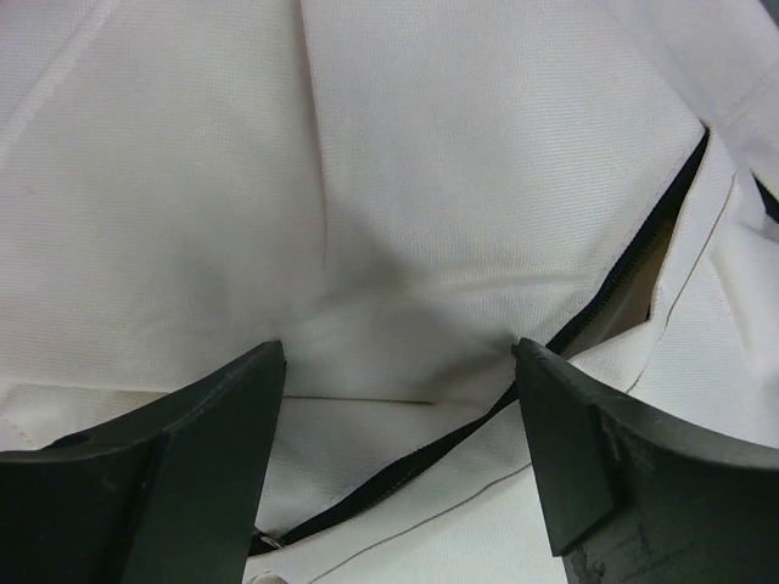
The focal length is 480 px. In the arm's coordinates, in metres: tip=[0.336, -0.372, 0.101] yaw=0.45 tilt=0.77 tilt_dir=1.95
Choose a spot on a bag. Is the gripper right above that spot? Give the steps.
Bag: pixel (393, 187)
Where the gripper would land: (398, 353)
Gap right in the picture ≈ -0.001 m
Gap up in the picture ≈ 0.048 m
Picture right, in the arm's axes = (cos(yaw), sin(yaw)) = (cos(0.45), sin(0.45)) = (0.900, 0.435)
Picture up, in the arm's axes = (-sin(yaw), cos(yaw)) = (-0.435, 0.900)
Move = gap right × picture right + gap up × picture up = -0.001 × (0.900, 0.435) + 0.048 × (-0.435, 0.900) = (-0.022, 0.043) m
New position = tip + move = (0.336, -0.372) + (-0.022, 0.043) = (0.314, -0.329) m
Distance to move = √((-0.022)² + 0.043²) = 0.048 m
Lined up (within 0.02 m)? 0.048 ≥ 0.02, so no
